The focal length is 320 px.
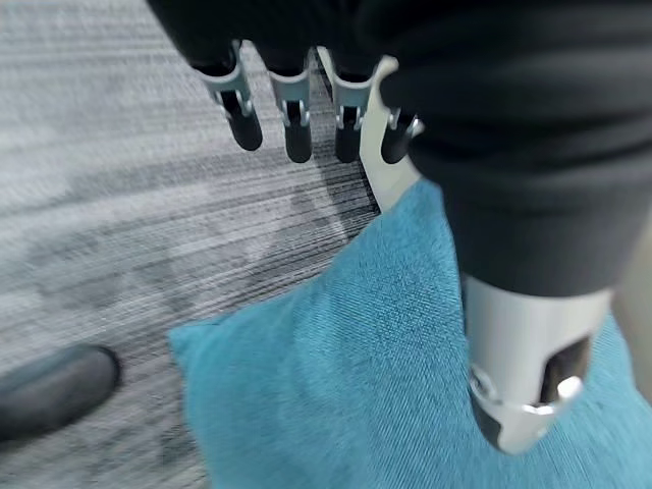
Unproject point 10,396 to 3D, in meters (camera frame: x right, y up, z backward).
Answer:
(-0.327, -0.136, -0.320)

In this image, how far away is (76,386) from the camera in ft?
1.100

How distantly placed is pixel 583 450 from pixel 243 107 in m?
0.217

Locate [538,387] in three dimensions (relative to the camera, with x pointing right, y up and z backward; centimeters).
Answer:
(4.3, -2.6, -6.7)

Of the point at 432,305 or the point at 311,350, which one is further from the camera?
the point at 311,350

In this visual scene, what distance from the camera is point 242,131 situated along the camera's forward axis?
0.540ft

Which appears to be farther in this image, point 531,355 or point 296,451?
point 296,451

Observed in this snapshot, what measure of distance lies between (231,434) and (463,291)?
0.234m

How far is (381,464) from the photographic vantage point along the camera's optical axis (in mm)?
163

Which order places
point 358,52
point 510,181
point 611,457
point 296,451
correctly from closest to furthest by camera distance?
point 510,181, point 358,52, point 611,457, point 296,451

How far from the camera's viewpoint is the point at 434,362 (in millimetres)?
160

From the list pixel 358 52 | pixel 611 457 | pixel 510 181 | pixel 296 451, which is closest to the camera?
pixel 510 181

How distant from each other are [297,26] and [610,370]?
19.4 cm

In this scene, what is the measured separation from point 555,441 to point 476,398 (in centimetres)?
9.9

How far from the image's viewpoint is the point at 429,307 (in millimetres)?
167

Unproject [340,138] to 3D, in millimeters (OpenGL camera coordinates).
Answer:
(4, 69, -175)

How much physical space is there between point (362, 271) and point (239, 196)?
0.978 ft

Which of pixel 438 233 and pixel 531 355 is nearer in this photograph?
pixel 531 355

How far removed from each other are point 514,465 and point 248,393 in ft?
0.560

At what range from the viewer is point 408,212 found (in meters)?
0.190

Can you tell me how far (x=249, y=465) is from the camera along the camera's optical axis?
0.734ft

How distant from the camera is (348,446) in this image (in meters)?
0.175

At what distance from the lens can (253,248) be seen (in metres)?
0.426
